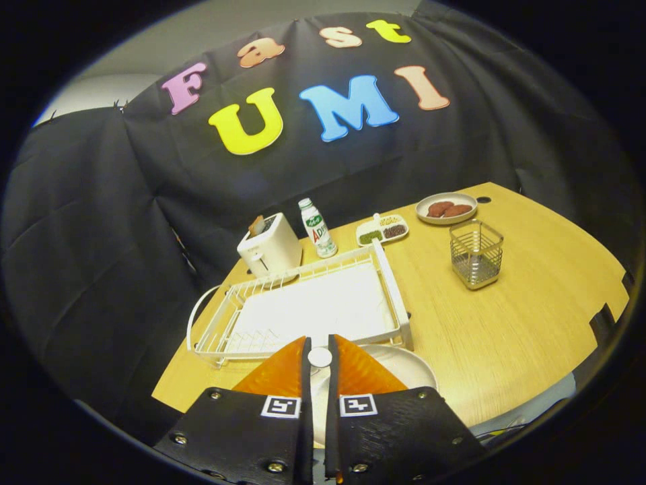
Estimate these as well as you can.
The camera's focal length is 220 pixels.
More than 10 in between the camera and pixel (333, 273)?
Yes.

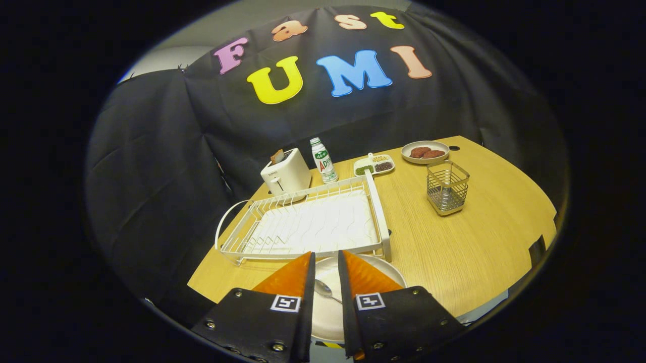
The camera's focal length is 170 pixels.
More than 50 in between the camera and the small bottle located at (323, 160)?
No.

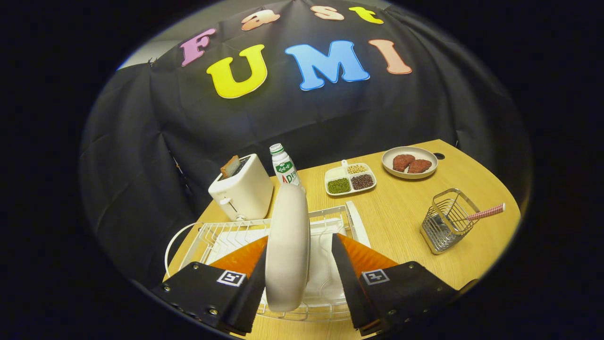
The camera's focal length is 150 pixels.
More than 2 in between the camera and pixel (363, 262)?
Yes.

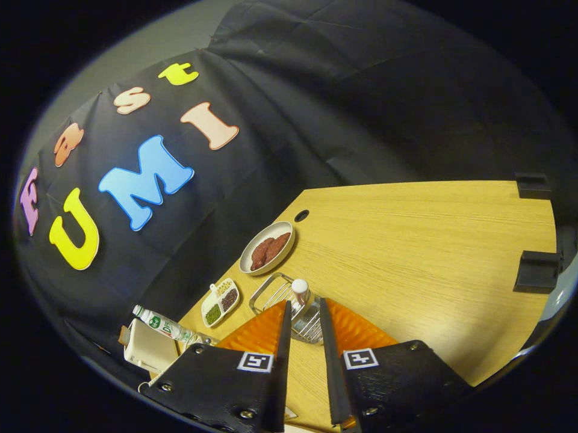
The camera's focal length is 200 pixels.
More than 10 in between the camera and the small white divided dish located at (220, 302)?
Yes.

